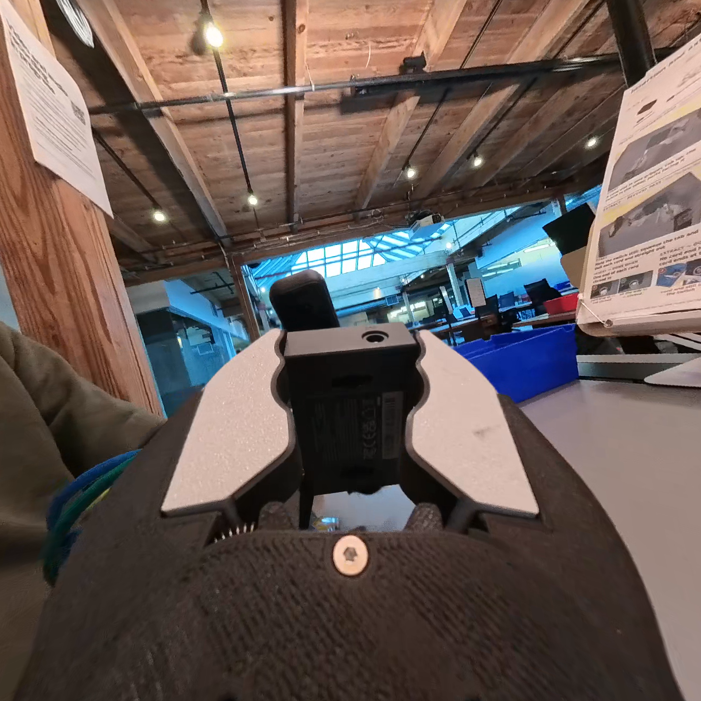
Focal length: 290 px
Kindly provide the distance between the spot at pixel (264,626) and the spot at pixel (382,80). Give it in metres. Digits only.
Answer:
3.502
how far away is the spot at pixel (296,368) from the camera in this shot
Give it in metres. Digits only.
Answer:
0.116
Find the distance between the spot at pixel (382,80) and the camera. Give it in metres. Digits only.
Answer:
2.572
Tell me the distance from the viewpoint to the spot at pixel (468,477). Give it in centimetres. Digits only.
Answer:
6.7
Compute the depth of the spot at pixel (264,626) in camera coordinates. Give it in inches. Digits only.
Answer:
1.7
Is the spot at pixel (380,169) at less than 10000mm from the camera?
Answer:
yes
